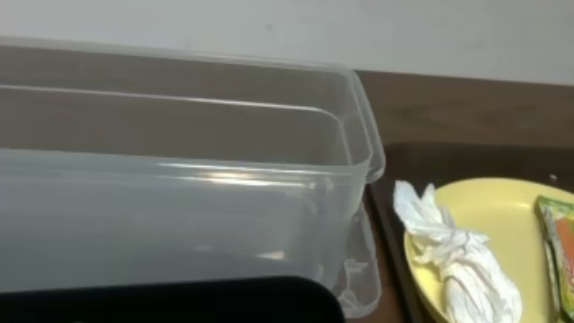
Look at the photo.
> Identify whichever of the spot at column 56, row 50 and the spot at column 318, row 48 lies farther from the camera.
The spot at column 318, row 48.
> Identify whichever of the spot at column 68, row 130 and the spot at column 356, row 291 lies farther from the camera.
The spot at column 68, row 130.
> Identify whichever of the spot at column 315, row 53 and the spot at column 191, row 245 lies farther from the camera.
The spot at column 315, row 53.
